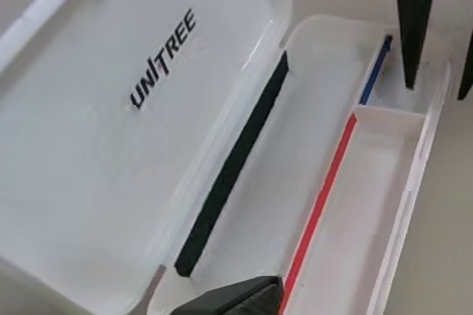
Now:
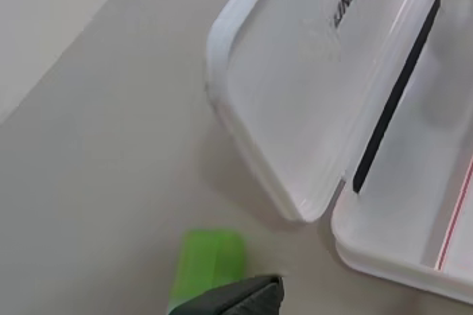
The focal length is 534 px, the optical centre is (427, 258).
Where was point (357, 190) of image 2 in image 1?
[187, 274]
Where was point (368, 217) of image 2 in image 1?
hidden
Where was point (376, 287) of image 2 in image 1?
out of view
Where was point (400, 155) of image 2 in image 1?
[237, 229]
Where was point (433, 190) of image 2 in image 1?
[269, 267]
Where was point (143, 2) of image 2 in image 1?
out of view
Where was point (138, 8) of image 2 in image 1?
out of view
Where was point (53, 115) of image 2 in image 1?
out of view
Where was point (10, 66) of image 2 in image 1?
out of view
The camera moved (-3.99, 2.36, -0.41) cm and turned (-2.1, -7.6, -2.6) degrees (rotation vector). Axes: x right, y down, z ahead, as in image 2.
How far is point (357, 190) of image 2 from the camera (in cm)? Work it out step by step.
Match in image 1: (187, 274)
Lens distortion: small
Corrected for the turn = (187, 274) rotated by (2.1, 7.6, 2.6) degrees = (268, 245)
Shift in x = 268 - 357 = -89 px
Pixels from centre = 268 - 427 = -159 px
Depth = (focal length * move right - pixels from centre * move ahead) / shift = (534 * (-3.99) - (-159) * (-0.41)) / (-89) = (-2130.66 - 65.19) / (-89) = -2195.85 / (-89) = 24.7 cm
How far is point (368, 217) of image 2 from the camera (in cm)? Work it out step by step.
Match in image 1: hidden, so can't triangulate
Estimated depth ~ 24.1 cm
